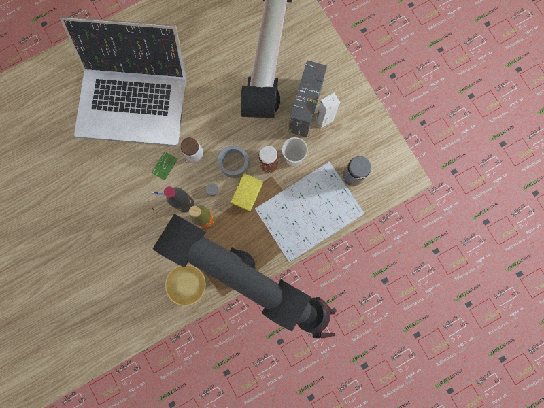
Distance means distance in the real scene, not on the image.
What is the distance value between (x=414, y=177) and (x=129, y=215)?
96.0 cm

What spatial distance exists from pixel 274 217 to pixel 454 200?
1275mm

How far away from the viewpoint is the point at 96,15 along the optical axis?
255.2cm

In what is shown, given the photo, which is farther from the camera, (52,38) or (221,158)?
(52,38)

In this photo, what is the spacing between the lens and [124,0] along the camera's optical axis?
100.94 inches

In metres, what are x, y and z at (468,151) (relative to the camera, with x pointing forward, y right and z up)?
(2.412, 1.037, 0.274)

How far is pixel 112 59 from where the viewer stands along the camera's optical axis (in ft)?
5.02

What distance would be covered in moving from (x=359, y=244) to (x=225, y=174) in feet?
3.50

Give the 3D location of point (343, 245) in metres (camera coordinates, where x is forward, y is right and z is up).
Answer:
(2.347, 0.364, -0.211)

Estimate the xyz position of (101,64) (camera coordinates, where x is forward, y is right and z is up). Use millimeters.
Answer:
(1553, -578, 474)

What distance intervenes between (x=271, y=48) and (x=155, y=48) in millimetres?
398

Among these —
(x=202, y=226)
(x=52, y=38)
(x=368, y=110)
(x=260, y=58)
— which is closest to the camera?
(x=260, y=58)

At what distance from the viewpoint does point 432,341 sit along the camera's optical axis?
2.27 metres

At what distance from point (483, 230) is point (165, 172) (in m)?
1.67

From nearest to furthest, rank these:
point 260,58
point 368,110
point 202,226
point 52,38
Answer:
point 260,58 < point 202,226 < point 368,110 < point 52,38

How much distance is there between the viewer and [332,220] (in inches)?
59.50

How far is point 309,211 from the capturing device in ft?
4.97

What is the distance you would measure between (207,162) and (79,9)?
162.7 cm

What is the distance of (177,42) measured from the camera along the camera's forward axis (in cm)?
144.2

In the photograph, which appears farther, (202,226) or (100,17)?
(100,17)

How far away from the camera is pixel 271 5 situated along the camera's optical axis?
1401 millimetres

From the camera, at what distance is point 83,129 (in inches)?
61.34
